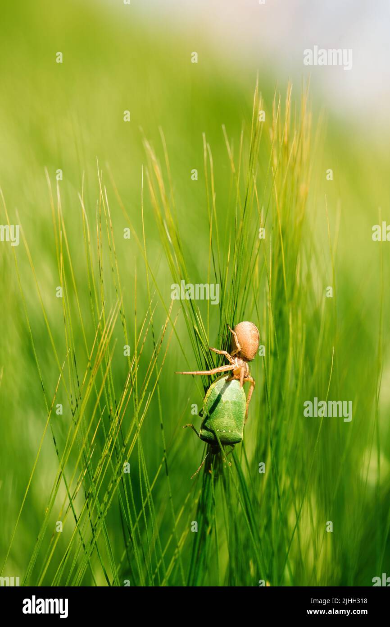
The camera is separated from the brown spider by 0.09 metres.
